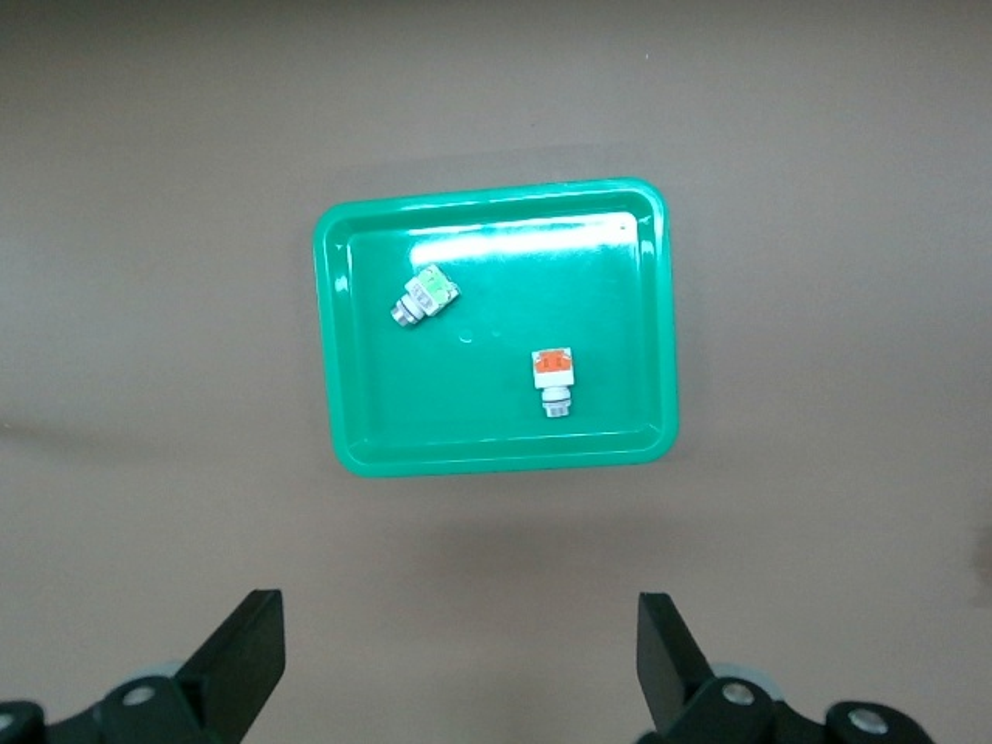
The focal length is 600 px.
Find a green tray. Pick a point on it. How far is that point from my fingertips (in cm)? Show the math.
Where the fingertips would meet: pixel (463, 605), depth ≈ 16.4 cm
Green tray: pixel (555, 264), depth ≈ 58.0 cm
Ahead = object depth − fingertip depth = 58.0 − 16.4 = 41.6 cm
Right of the fingertips ≈ 6.3 cm
Down from the fingertips ≈ -17.3 cm
Distance = √(ahead² + right² + down²) = √(41.6² + 6.3² + (-17.3)²) = 45.5 cm
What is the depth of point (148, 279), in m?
0.612
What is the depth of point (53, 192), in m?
0.610
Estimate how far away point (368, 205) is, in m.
0.564
